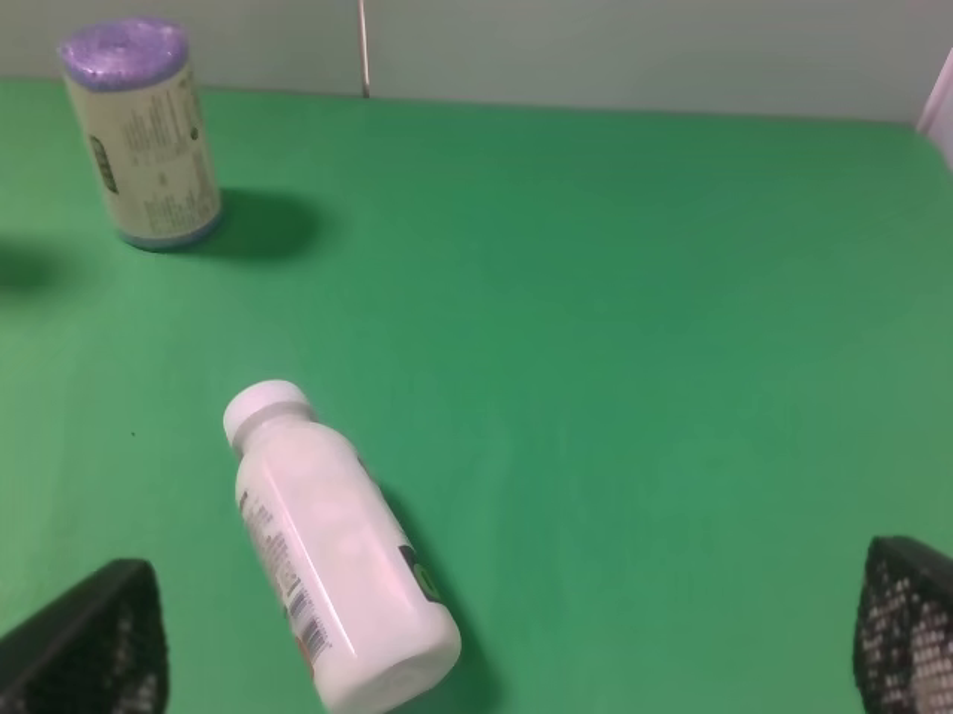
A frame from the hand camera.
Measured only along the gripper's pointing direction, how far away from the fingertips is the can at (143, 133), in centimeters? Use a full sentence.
Ignoring sideways offset, the can at (143, 133) is ahead of the fingertips along the approach axis by 36.3 cm.
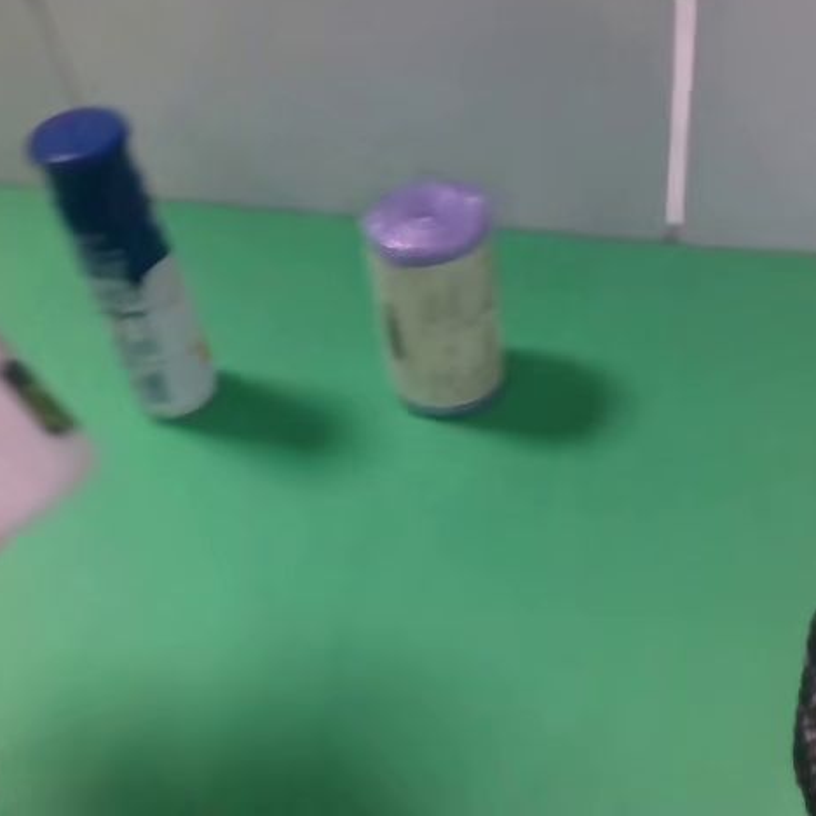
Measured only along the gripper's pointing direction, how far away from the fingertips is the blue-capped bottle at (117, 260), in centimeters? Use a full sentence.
Ignoring sideways offset, the blue-capped bottle at (117, 260) is ahead of the fingertips along the approach axis by 38.5 cm.
